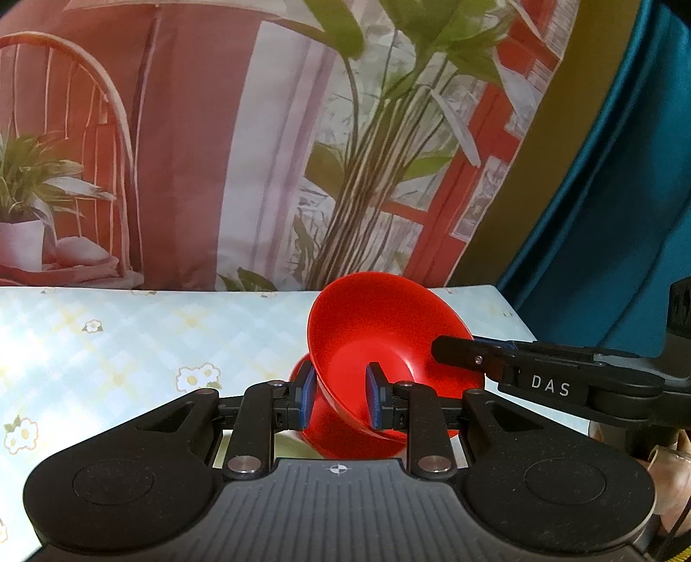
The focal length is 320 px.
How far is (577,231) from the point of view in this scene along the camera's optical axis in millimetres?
484

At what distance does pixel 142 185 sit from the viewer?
0.32m

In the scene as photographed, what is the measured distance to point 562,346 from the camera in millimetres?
180

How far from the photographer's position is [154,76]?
0.23 m

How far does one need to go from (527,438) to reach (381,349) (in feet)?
0.51

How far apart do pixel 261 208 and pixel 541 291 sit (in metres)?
0.55

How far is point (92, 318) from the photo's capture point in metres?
0.28

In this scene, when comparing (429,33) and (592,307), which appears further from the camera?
(592,307)

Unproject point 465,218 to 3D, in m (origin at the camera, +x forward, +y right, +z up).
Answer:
(0.471, 0.202, 0.114)

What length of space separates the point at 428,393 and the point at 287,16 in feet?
1.11

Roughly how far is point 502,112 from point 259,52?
0.32m

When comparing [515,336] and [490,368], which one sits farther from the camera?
[515,336]

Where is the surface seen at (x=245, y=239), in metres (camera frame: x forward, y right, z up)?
(0.412, -0.122, 0.067)

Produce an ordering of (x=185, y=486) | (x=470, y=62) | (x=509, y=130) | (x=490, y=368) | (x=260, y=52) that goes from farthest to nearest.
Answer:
(x=509, y=130)
(x=470, y=62)
(x=260, y=52)
(x=490, y=368)
(x=185, y=486)

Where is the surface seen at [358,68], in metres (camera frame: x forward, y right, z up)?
(0.287, 0.023, 0.239)

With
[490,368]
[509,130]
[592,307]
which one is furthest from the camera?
[592,307]

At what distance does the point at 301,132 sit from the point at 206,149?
4.27 inches

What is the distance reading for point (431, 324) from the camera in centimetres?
21.2

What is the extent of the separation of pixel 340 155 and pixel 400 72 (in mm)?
125

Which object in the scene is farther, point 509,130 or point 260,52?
point 509,130

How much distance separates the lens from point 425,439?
7.0 cm

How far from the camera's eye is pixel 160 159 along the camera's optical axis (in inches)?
11.83

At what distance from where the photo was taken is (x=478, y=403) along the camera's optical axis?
8.4cm
